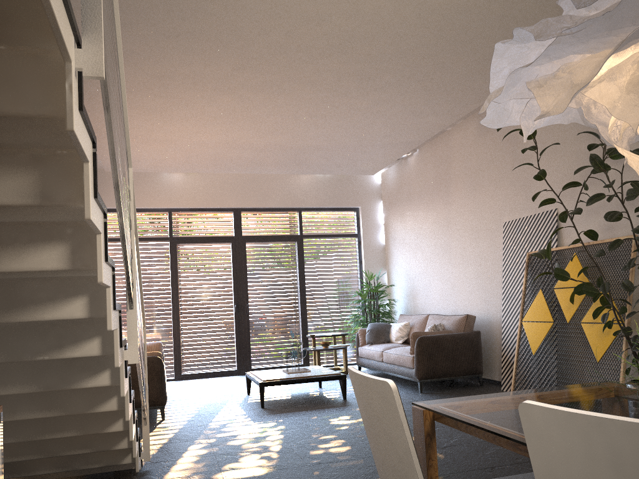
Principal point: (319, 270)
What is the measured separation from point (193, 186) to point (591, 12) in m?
8.46

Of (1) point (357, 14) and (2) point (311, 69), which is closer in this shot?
(1) point (357, 14)

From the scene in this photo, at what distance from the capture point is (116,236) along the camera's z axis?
30.2ft

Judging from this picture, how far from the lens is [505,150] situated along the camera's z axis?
263 inches

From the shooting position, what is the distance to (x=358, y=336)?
8820 millimetres

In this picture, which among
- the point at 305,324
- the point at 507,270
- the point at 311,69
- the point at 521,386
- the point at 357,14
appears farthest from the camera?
the point at 305,324

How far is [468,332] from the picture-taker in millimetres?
6949

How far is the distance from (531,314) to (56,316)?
16.6ft

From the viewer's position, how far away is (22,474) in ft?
11.9

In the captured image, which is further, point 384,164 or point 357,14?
point 384,164

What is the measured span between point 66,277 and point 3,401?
115cm

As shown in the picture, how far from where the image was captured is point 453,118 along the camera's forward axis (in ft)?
23.2

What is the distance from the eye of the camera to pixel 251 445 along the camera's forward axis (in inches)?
181

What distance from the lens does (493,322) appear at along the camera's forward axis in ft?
23.1

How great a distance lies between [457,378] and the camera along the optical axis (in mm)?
6859

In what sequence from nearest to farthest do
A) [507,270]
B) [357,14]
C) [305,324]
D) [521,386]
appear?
[357,14]
[521,386]
[507,270]
[305,324]

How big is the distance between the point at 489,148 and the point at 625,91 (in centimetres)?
579

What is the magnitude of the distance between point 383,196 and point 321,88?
4652 mm

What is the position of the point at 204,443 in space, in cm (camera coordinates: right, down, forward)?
(-99, 149, 474)

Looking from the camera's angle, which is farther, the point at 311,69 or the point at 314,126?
the point at 314,126

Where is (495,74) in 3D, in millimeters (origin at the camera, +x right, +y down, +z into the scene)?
(540, -601, 1699)

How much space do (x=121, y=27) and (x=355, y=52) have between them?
201cm

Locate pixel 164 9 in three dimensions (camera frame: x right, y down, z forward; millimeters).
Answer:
(-1170, -1964, 4168)
